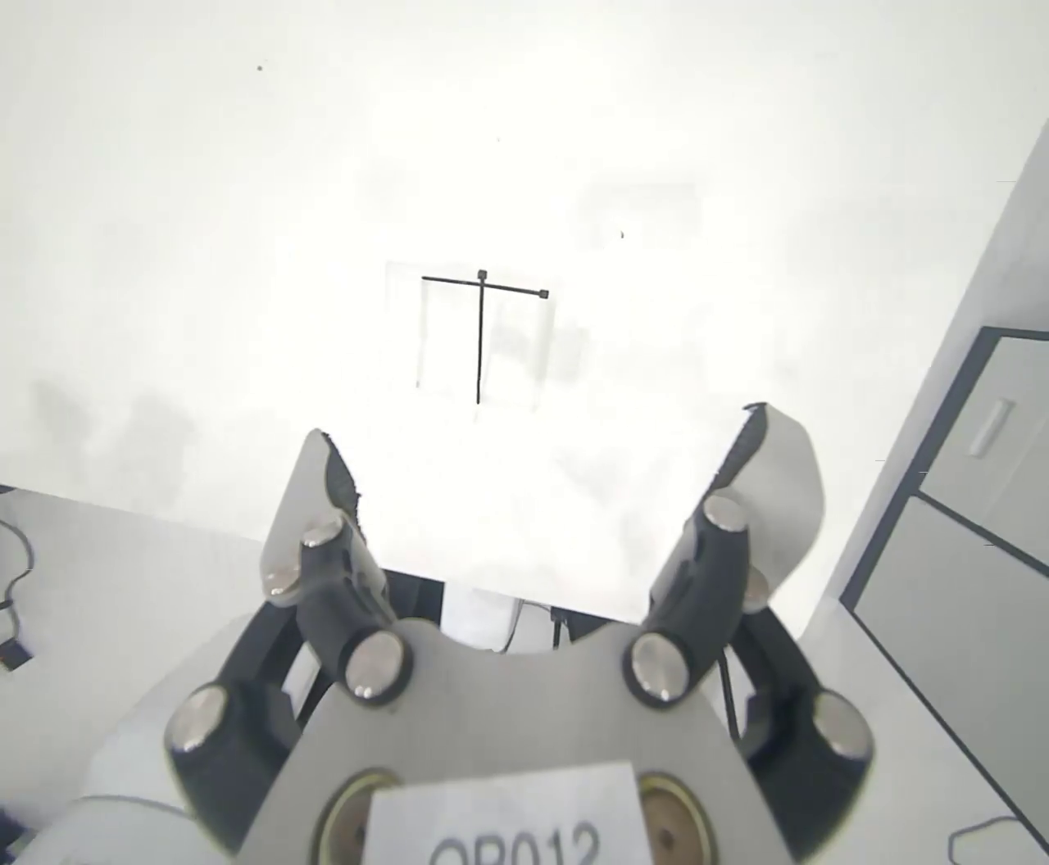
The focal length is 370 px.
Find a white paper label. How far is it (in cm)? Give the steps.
Pixel: (580, 815)
Opposite edges: (370, 813), (641, 813)
Size in pixels = 641 - 370 = 271 px
Actual size ~ 3.6 cm
Distance from the camera = focal length * actual size / size in pixels = 370 * 3.6 / 271 = 4.9 cm
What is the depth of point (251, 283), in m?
0.271
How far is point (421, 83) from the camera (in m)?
0.215
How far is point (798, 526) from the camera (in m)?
0.080
